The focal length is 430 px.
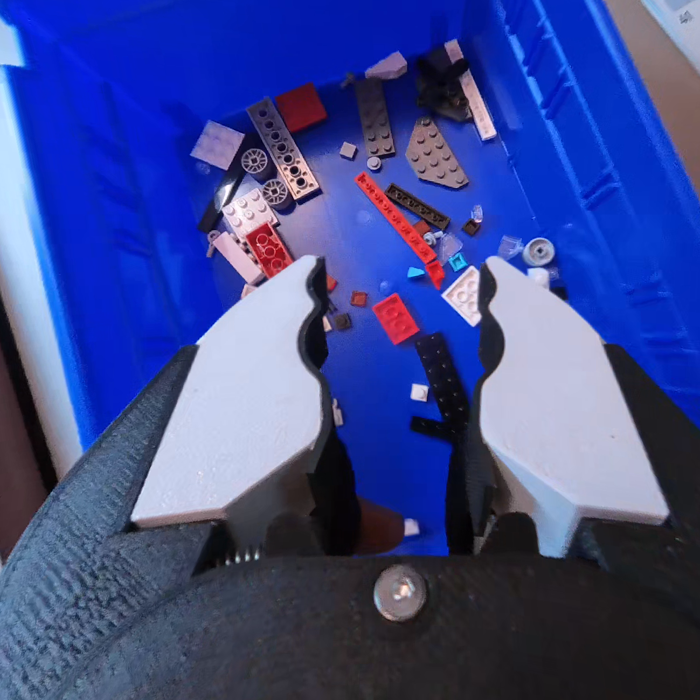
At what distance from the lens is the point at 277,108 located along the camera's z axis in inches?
9.85

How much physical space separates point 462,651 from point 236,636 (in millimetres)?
24

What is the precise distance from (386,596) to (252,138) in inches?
10.13

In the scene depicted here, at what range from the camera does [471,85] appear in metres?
0.227

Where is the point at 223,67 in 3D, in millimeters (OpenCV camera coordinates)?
(-66, -149, 219)

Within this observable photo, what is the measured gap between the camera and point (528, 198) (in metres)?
0.226

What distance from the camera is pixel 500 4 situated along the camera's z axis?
0.180 m

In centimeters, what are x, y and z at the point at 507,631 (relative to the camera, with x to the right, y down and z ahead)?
(1.7, 2.9, 4.9)

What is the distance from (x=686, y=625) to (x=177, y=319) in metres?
0.206

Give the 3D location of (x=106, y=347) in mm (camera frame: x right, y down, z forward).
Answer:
(-85, -3, 168)

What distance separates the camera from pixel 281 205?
243 millimetres

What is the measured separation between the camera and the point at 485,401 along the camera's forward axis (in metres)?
0.077

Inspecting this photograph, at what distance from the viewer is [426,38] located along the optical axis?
0.739ft

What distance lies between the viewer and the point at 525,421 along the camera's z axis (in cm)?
7.3

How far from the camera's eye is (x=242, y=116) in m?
0.253
